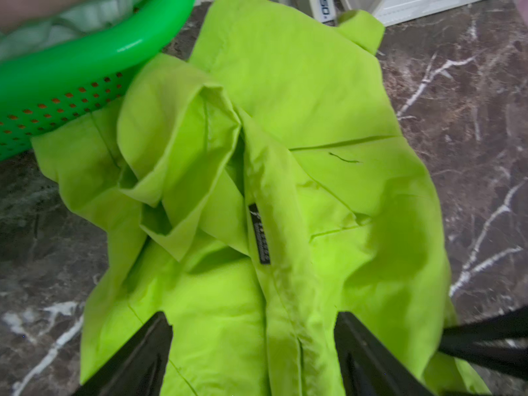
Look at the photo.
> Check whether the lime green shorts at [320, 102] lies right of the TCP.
Yes.
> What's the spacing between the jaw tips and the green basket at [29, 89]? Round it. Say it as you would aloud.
Five inches.
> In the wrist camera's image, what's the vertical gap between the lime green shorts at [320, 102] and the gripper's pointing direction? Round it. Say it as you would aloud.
Three inches up.
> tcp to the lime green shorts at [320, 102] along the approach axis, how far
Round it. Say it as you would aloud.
Five inches.
